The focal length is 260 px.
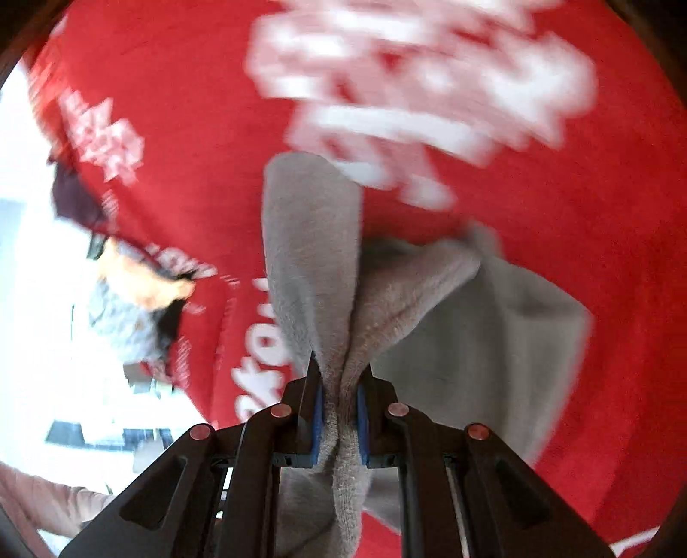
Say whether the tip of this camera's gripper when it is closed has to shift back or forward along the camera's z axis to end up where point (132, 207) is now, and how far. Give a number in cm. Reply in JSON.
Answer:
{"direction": "forward", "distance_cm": 31.3}

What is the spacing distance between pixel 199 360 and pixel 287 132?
80.7 centimetres

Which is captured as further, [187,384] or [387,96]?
[187,384]

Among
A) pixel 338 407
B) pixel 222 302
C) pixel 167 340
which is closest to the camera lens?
pixel 338 407

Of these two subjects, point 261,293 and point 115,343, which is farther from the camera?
point 115,343

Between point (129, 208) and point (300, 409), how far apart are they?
0.636 m

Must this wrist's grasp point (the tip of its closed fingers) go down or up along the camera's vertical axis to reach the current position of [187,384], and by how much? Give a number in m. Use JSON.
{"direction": "down", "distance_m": 0.301}

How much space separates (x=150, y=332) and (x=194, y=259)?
1.649ft

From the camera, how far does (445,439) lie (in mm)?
71

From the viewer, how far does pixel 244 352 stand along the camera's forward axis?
49.9cm

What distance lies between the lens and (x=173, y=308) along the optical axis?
98.6 cm

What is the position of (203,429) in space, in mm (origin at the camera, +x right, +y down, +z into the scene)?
(-44, 44, 69)

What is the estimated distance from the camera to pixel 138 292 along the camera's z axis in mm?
882

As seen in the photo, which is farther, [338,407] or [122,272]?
[122,272]

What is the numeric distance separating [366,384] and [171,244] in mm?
748

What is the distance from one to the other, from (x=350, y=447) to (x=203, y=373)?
2.593 ft

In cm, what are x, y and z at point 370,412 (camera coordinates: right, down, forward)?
(1.1, 4.2, 8.5)

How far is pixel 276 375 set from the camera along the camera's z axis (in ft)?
1.314

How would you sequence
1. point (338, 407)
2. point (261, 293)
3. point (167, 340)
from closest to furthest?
point (338, 407) → point (261, 293) → point (167, 340)

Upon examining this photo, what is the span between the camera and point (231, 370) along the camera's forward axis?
0.534 m

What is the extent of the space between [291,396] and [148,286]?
110.8cm

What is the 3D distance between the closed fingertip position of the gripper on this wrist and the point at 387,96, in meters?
0.164

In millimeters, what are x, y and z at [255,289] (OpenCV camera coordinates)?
(-174, -8, 539)

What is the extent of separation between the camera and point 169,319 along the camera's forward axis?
986 mm

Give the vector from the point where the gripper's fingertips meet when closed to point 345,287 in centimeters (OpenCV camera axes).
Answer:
(0.3, -3.9, 0.9)

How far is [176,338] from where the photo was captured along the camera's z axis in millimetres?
1013

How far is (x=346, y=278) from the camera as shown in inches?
5.50
